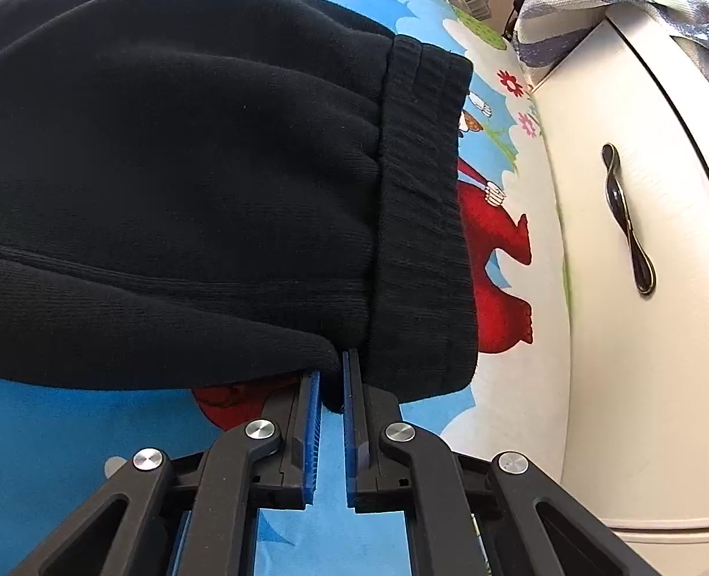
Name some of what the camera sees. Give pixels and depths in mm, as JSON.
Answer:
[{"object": "ribbed elastic waistband", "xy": [422, 189], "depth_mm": 149}]

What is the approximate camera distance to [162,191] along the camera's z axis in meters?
0.107

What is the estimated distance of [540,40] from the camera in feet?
0.905

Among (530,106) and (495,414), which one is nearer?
(495,414)

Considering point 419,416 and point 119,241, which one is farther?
point 419,416

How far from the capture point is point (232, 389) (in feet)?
0.433

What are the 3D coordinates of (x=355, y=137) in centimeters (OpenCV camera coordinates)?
(0.1, -6.2, 14.0)

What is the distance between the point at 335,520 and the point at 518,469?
0.099 m

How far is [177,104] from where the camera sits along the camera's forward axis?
0.109m

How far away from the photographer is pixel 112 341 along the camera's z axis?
0.085 metres

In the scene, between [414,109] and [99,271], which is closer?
[99,271]

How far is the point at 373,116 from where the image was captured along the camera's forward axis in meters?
0.150

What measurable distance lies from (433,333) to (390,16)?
301 millimetres

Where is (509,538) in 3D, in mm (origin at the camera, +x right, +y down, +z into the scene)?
(30, 47, 52)

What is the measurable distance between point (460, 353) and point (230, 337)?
0.288 ft

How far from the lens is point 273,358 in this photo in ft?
0.345

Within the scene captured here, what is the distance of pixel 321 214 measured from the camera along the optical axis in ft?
0.421

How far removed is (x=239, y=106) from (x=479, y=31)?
0.375 metres
